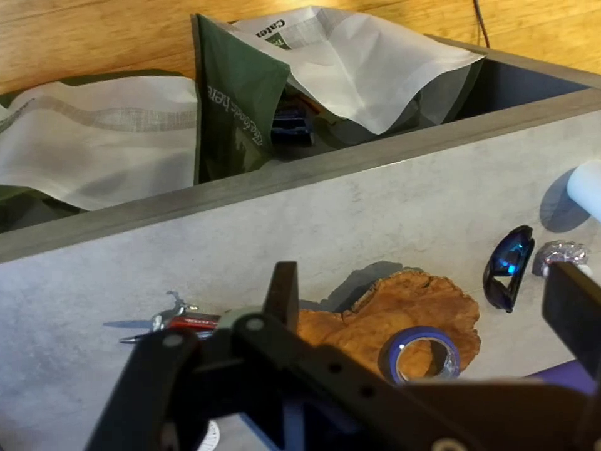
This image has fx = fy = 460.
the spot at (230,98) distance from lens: 95.8 cm
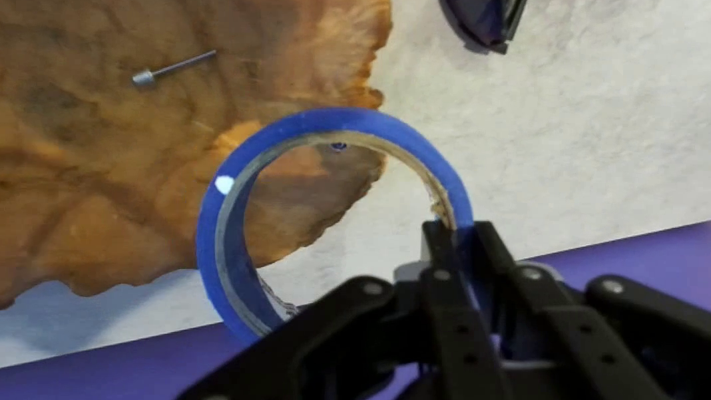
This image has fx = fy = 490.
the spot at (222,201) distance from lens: 16.5 cm
